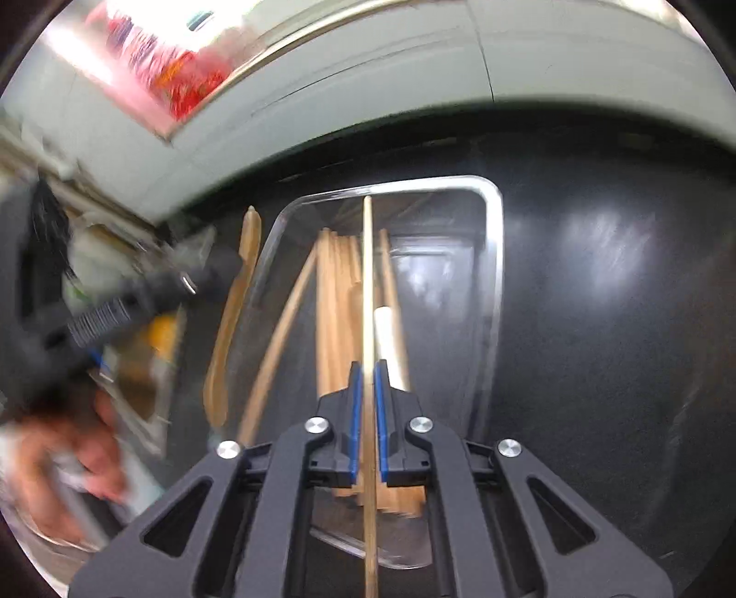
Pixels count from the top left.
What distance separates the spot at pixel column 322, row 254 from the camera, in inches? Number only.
10.0
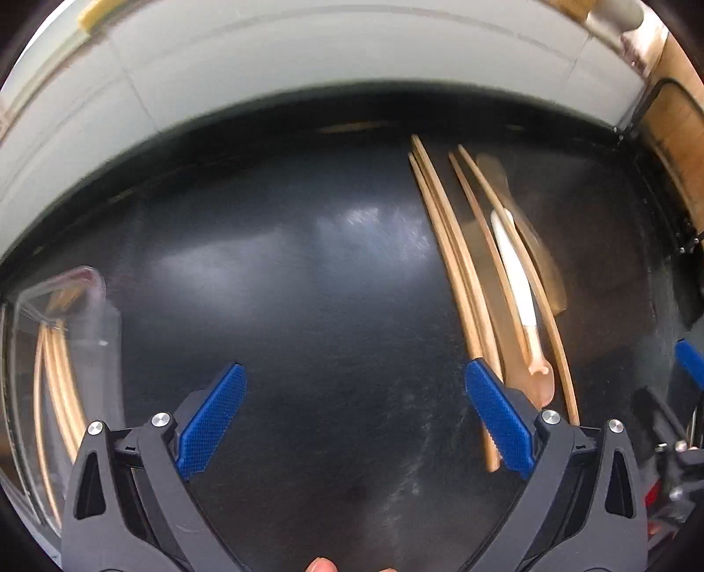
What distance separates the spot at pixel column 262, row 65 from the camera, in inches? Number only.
6.1
